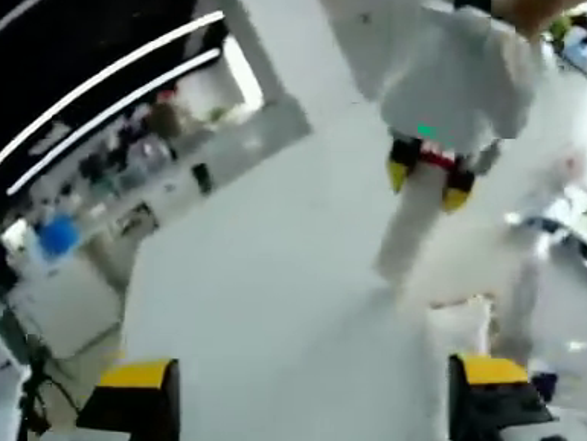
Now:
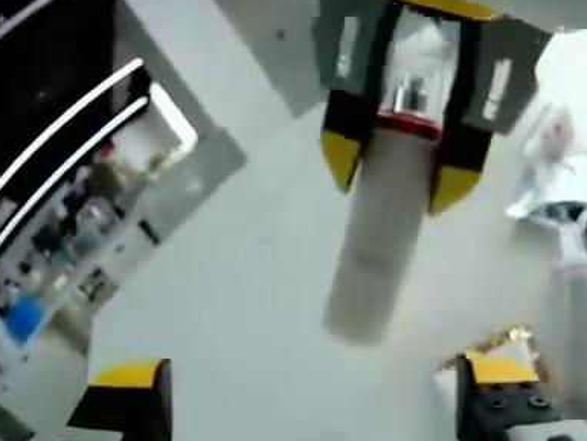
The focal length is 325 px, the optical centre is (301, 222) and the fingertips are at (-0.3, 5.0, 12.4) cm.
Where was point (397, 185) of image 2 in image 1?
[426, 193]
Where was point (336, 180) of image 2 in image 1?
[391, 186]
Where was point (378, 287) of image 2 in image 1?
[407, 252]
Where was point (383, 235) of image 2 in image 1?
[415, 221]
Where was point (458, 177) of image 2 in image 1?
[457, 195]
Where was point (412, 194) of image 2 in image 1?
[434, 199]
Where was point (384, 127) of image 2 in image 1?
[423, 160]
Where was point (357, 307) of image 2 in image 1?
[391, 263]
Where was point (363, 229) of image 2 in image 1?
[404, 216]
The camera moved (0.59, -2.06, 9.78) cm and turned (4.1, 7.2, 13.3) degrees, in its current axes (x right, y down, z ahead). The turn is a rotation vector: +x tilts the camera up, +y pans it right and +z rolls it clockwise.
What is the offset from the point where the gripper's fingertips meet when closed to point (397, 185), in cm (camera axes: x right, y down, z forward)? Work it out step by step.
In image 1: (426, 193)
Lens distortion: too large to triangulate
Depth by eye ≈ 15.3 cm
Right of the camera = (x − centre x) × depth / focal length = (397 − 301) × 15.3 / 325 = 4.5 cm
Down from the camera = (y − centre y) × depth / focal length = (185 − 222) × 15.3 / 325 = -1.7 cm
Offset = (right, down, depth) − fingertips = (4.5, -1.7, 15.3) − (-0.3, 5.0, 12.4) = (4.8, -6.7, 2.9) cm
Between the fingers? no
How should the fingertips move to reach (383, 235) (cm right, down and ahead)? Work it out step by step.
In image 1: (415, 221)
Lens distortion: too large to triangulate
Depth by eye ≈ 15.9 cm
Right of the camera = (x − centre x) × depth / focal length = (383 − 301) × 15.9 / 325 = 4.0 cm
Down from the camera = (y − centre y) × depth / focal length = (235 − 222) × 15.9 / 325 = 0.6 cm
Offset = (right, down, depth) − fingertips = (4.0, 0.6, 15.9) − (-0.3, 5.0, 12.4) = (4.3, -4.4, 3.5) cm
Between the fingers? no
